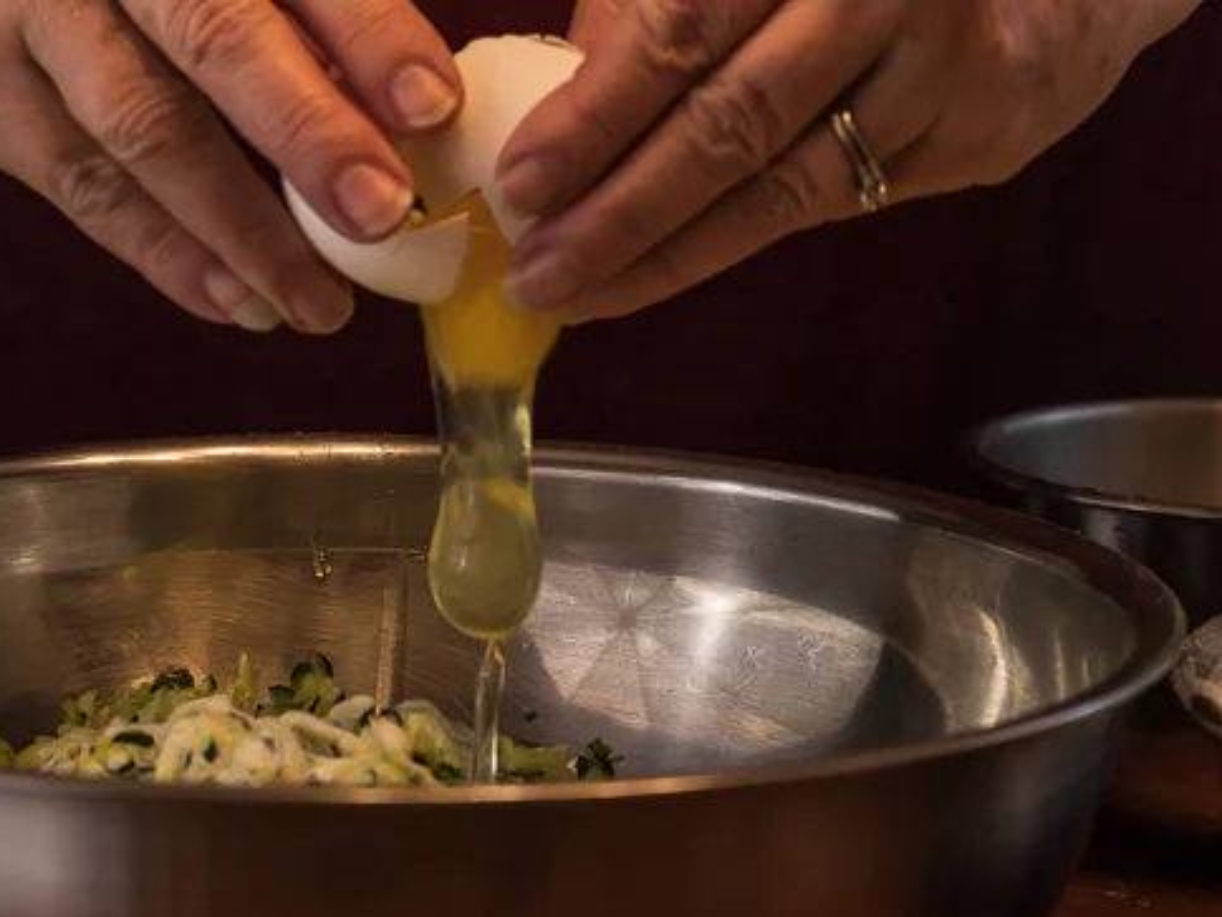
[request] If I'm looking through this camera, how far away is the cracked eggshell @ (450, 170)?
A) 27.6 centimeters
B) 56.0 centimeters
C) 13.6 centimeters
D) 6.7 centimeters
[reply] B
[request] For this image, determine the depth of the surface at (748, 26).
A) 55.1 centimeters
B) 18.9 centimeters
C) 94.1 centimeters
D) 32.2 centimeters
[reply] A
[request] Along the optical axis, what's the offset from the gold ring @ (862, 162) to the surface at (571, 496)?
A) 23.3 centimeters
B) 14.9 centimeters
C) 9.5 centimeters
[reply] B
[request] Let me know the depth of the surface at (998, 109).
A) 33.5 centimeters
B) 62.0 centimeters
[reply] B
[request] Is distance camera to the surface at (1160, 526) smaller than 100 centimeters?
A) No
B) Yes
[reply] B
